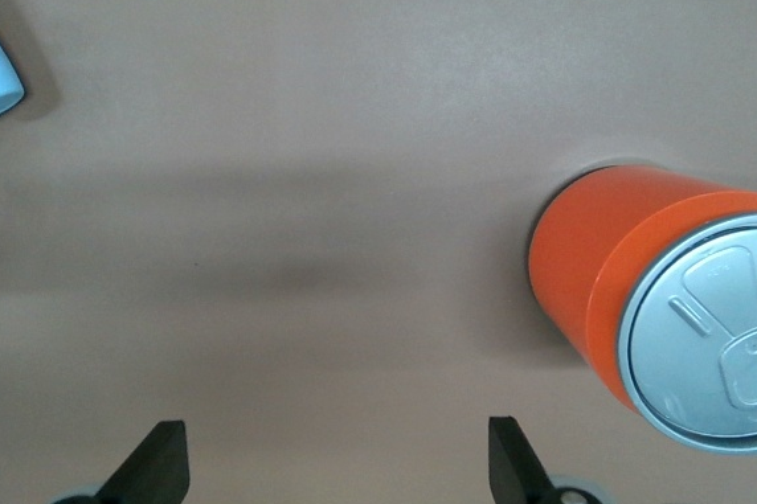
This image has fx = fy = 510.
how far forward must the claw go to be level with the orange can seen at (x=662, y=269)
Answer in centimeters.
15.4 centimeters ahead.
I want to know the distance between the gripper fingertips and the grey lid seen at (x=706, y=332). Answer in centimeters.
Roughly 27.3 centimeters.
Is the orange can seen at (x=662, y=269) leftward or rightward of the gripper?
Right!
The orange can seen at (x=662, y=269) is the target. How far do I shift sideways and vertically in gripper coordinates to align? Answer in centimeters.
Move the gripper 19.2 centimeters to the right and 2.3 centimeters up.
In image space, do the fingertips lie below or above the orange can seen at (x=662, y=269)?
The fingertips appear below the orange can seen at (x=662, y=269) in the photo.
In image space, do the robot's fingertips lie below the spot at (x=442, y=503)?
No.
